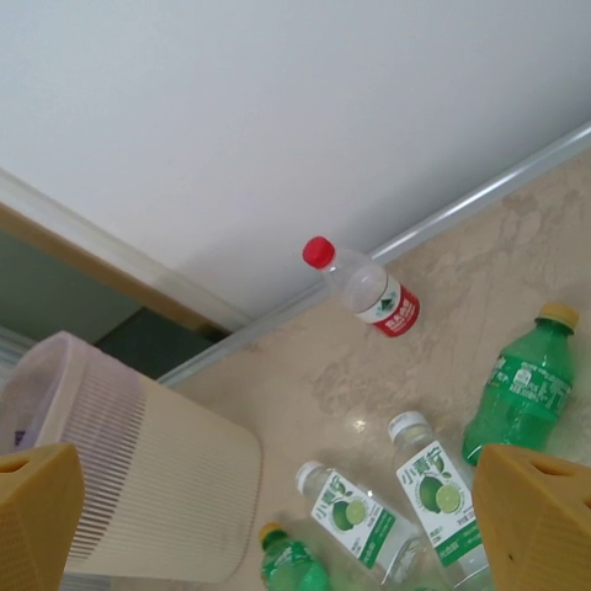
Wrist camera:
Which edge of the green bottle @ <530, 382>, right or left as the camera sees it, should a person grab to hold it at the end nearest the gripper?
left

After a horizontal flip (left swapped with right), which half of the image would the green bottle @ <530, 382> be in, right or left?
left

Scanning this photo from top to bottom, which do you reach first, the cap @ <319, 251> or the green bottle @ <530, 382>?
the cap

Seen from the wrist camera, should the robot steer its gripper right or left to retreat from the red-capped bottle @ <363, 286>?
left

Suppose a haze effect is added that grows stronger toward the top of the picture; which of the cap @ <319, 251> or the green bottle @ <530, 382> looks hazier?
the cap

